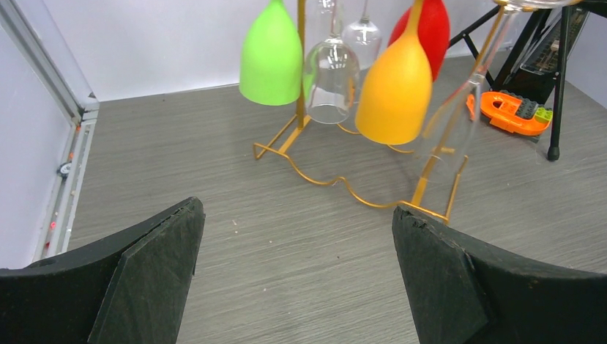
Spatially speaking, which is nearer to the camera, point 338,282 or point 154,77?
point 338,282

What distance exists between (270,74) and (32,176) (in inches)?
18.15

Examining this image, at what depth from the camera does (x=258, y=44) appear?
36.9cm

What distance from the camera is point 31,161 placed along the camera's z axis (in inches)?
21.00

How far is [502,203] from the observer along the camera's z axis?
1.759 feet

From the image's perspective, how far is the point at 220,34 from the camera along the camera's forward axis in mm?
674

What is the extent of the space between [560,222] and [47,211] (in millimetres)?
874

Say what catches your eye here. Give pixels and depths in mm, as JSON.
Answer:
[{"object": "orange block toy", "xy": [511, 112], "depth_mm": 655}, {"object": "rack", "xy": [301, 83], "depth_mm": 421}]

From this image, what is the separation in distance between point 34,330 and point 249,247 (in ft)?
1.392

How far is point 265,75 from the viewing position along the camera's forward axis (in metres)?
0.383

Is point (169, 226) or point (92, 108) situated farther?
point (92, 108)

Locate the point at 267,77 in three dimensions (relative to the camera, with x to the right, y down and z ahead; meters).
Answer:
(-0.044, -0.115, 0.384)

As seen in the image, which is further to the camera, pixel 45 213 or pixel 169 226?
pixel 45 213

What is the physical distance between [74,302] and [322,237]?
1.427 feet

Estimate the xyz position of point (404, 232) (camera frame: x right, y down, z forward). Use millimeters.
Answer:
(42, 25, 130)

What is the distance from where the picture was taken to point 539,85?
0.690m

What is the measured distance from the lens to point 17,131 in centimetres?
51.2

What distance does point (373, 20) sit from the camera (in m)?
0.744
